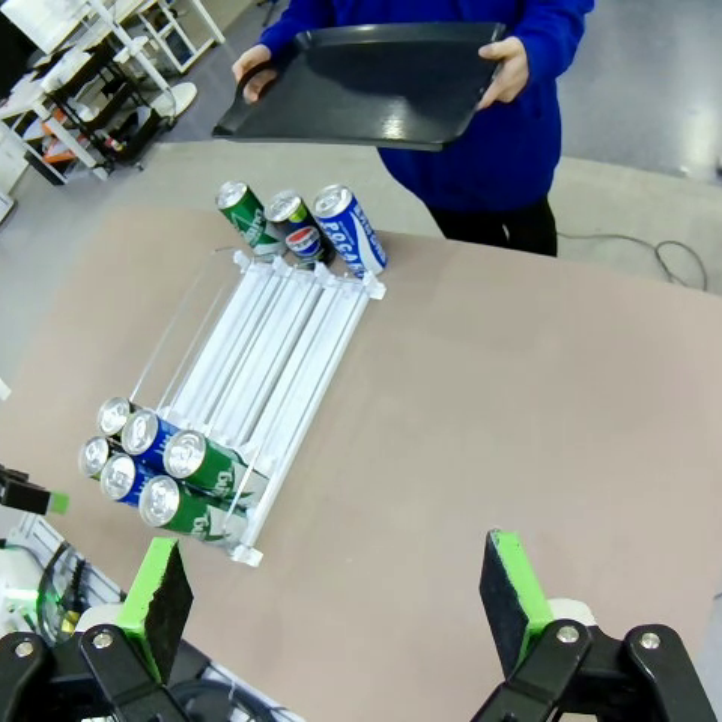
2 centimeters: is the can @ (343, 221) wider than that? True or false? true
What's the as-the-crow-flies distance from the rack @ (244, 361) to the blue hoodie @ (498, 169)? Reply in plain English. About 50.5 centimeters apart.
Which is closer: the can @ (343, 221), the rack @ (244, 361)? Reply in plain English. That's the can.
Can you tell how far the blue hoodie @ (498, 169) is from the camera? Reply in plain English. Close to 82.5 centimeters.
